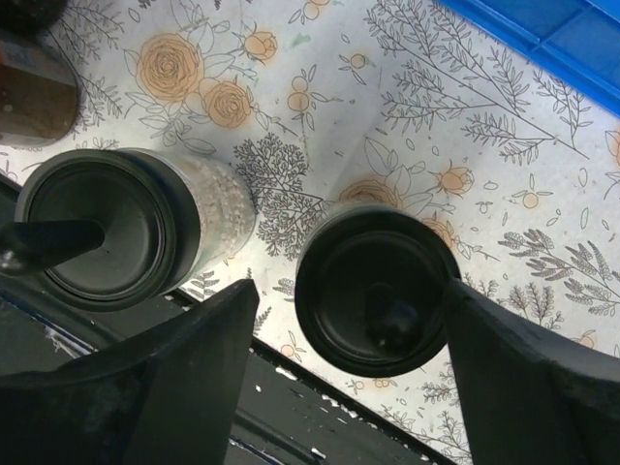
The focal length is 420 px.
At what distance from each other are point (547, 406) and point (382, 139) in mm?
200

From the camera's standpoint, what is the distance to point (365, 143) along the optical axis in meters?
0.250

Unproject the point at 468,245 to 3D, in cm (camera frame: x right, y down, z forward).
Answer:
(9.7, 0.8, 25.0)

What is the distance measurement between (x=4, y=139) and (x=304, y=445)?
0.253 metres

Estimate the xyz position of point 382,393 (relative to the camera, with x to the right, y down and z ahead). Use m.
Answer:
(0.047, 0.106, 0.269)

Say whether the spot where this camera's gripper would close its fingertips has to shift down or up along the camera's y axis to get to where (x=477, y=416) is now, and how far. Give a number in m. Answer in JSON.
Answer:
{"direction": "down", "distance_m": 0.029}

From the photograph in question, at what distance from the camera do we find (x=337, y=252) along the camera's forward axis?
0.147m

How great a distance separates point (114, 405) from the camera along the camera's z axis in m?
0.068

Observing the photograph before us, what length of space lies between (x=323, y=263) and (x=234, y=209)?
0.318 feet

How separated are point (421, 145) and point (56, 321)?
0.261 metres

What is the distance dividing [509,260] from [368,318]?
0.144 m

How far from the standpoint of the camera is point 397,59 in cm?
24.1

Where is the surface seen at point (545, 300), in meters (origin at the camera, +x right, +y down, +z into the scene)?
(0.147, 0.043, 0.247)

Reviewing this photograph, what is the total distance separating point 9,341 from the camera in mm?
294

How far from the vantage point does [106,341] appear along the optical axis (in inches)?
11.33

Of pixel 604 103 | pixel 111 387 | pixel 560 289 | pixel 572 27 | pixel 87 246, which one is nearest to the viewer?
pixel 111 387

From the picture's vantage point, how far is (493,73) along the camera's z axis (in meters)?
0.235

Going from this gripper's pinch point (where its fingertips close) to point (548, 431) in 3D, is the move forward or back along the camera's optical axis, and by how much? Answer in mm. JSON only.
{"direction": "back", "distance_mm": 82}

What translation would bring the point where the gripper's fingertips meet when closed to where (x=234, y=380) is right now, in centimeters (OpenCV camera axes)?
(-3.6, 2.5, -1.9)

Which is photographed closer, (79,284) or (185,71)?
(79,284)

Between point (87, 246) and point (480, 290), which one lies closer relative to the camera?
point (87, 246)

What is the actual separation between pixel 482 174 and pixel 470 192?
1.3 centimetres

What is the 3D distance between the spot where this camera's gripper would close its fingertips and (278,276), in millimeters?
124

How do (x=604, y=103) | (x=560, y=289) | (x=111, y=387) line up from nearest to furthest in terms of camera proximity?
(x=111, y=387) < (x=604, y=103) < (x=560, y=289)

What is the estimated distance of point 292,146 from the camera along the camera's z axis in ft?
0.840

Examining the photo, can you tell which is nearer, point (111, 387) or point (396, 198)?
point (111, 387)

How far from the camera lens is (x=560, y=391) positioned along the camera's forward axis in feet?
0.206
